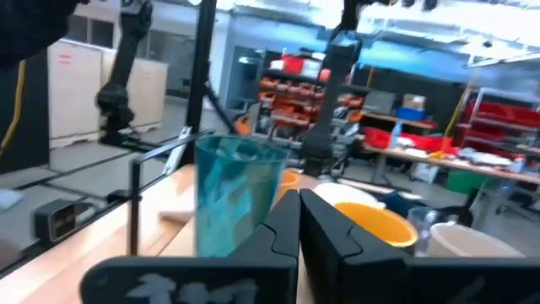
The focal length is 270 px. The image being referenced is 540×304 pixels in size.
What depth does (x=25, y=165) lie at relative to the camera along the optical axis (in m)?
2.383

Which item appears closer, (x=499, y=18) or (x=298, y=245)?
(x=298, y=245)

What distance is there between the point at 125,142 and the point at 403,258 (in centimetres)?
90.2

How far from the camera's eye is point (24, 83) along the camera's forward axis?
7.328ft

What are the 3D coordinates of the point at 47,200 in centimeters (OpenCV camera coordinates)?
(-163.1, 33.8, 197.8)

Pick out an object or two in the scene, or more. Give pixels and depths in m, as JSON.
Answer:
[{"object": "teal tumbler", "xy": [240, 194], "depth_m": 0.238}]

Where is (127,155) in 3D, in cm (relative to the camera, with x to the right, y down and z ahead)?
(-170.5, 1.9, 324.5)

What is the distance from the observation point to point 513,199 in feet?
11.801

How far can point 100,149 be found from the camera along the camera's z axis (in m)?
3.252

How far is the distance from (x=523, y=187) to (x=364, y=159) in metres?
1.868

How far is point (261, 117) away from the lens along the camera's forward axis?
2465 mm

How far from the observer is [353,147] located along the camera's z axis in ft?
7.772

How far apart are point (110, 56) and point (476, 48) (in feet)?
16.748

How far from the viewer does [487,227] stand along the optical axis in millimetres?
2921

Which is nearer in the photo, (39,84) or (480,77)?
(39,84)

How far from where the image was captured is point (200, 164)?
24.2 centimetres

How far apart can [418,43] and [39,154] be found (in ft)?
16.522

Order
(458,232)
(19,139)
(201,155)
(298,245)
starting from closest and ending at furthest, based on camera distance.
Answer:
(298,245), (201,155), (458,232), (19,139)
